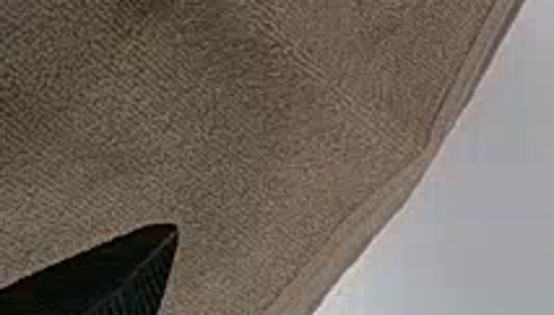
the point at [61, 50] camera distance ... 192 mm
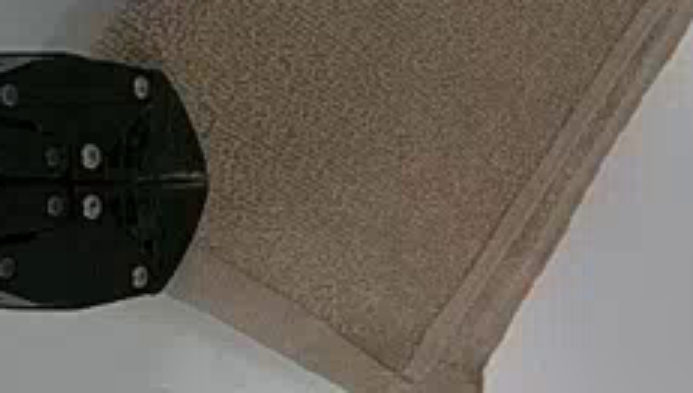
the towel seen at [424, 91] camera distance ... 225 mm
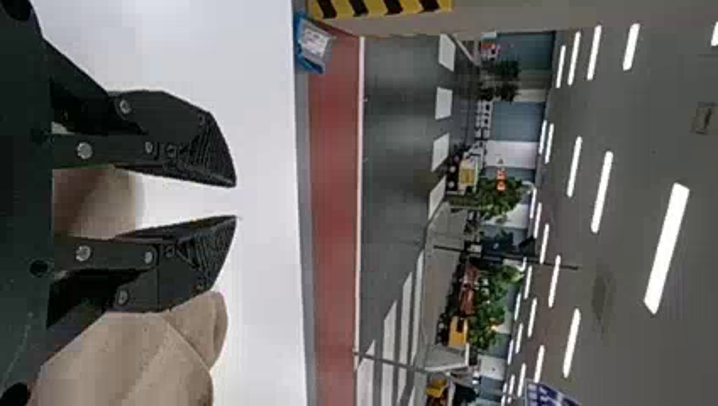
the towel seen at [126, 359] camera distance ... 292 mm
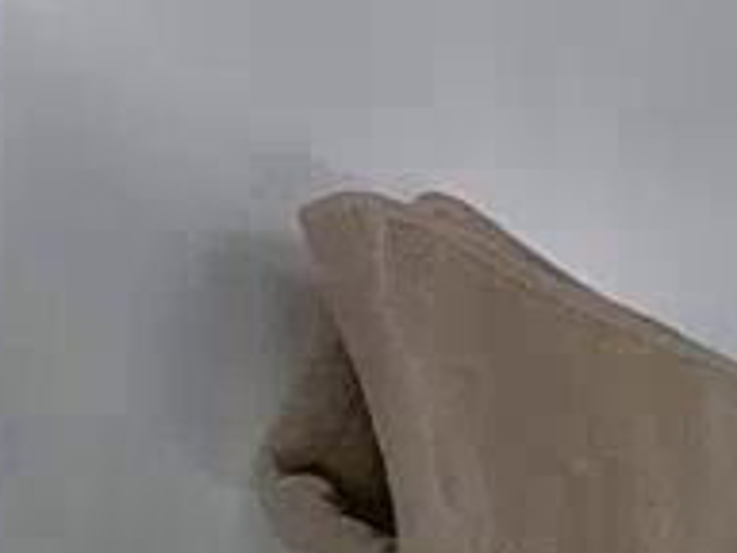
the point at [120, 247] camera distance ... 273 mm
